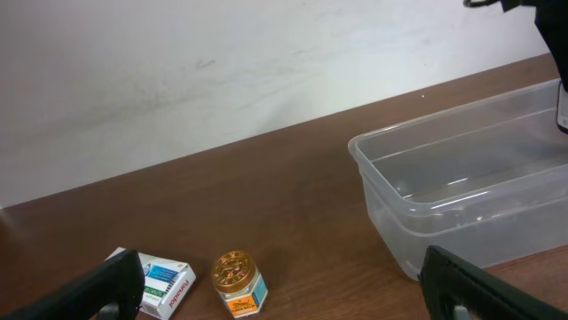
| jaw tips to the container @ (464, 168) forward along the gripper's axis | 238 mm |
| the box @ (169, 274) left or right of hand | left |
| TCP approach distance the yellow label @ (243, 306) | 106 mm |
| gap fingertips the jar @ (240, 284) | 176 mm |
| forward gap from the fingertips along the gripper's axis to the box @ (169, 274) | 147 mm |
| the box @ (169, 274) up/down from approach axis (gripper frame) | down by 168 mm |
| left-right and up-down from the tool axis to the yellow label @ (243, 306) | left by 37 mm, then down by 162 mm |
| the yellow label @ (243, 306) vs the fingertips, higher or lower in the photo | lower |
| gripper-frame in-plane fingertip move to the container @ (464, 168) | right by 218 mm, then down by 89 mm |
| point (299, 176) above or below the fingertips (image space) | above |
